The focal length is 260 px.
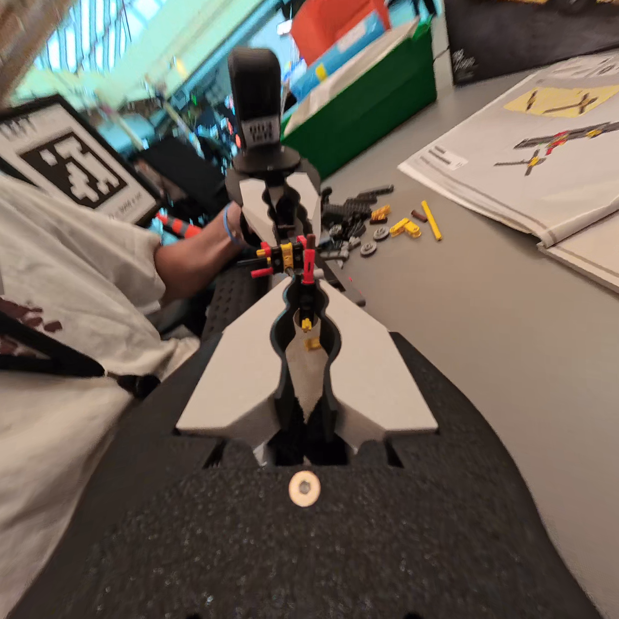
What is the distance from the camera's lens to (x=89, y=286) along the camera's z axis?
1.100 feet

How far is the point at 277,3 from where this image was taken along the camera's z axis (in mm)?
4421

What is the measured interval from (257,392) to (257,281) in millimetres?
305

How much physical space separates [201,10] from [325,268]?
6.699 metres

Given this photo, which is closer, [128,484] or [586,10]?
[128,484]

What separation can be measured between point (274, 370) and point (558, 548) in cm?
13.5

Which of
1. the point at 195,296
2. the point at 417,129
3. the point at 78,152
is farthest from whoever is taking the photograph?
the point at 78,152

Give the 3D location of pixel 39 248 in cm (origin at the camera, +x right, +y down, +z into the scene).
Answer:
(-32.2, -7.2, 31.0)

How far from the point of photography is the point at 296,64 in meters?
3.222

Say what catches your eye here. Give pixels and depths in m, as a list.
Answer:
- green bin [361,110]: 0.438 m
- assembly [284,256]: 0.193 m
- open instruction booklet [535,160]: 0.229 m

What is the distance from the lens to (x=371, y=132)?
1.528ft

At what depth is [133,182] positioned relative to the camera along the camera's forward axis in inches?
28.30

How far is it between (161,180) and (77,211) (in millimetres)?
2237

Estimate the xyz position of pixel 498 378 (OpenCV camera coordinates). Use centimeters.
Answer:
(10.9, 3.9, 14.9)

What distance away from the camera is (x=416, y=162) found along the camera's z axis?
356mm

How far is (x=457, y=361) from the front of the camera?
0.548 feet

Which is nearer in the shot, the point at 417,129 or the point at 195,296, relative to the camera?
the point at 417,129

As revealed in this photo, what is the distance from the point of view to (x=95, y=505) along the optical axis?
0.166 feet
